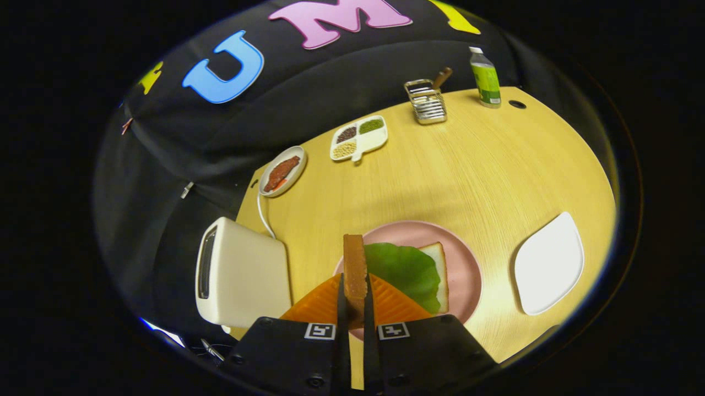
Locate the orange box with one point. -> not in the image
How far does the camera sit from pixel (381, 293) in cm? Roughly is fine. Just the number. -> 11
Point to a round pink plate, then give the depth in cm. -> (468, 275), 18 cm
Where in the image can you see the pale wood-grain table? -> (440, 165)
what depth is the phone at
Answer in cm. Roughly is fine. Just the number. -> not found
